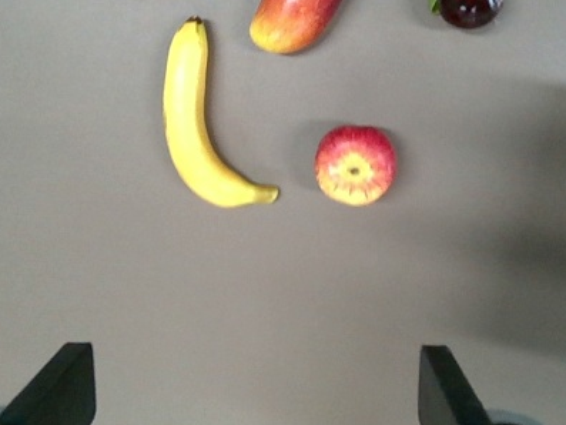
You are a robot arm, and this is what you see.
From the hand camera's perspective, the small red apple near 354,157 is offset from the gripper centerline by 4 centimeters up.
Going by the hand-eye camera, the hand must shift toward the banana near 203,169 up.
Along the tool axis, the small red apple near 354,157 sits beyond the tool tip by 32 centimeters.
The banana lies ahead of the gripper tips, along the gripper axis, by 37 centimeters.
